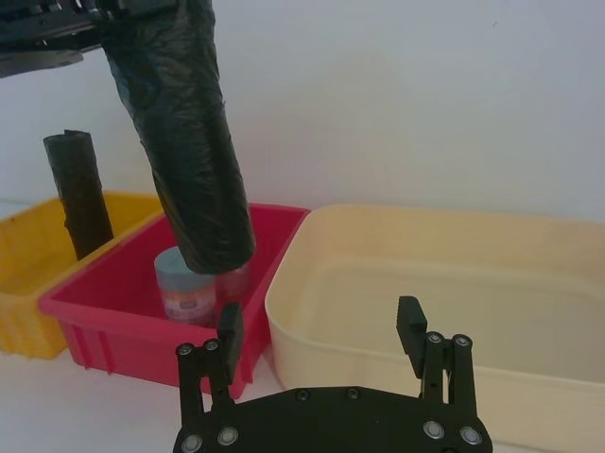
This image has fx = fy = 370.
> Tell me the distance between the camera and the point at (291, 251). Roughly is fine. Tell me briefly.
About 36 cm from the camera.
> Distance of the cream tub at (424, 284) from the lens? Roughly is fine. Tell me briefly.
Looks like 43 cm.
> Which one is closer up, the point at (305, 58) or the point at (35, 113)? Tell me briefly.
The point at (305, 58) is nearer.
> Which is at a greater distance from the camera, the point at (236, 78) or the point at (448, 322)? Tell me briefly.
I think the point at (236, 78).
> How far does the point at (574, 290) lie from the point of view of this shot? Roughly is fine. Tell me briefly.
41 cm or so.
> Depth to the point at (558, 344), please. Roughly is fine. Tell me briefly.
About 35 cm from the camera.
